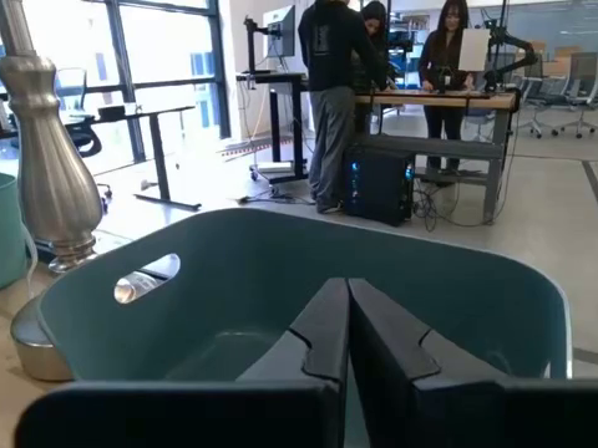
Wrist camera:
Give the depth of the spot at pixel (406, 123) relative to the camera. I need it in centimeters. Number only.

321.8

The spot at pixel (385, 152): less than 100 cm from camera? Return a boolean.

False

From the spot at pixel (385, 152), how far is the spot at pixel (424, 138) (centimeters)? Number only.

27.8

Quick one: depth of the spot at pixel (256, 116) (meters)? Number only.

5.281

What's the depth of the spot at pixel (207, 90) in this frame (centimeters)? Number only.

533.5

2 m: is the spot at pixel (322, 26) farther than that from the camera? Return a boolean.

True

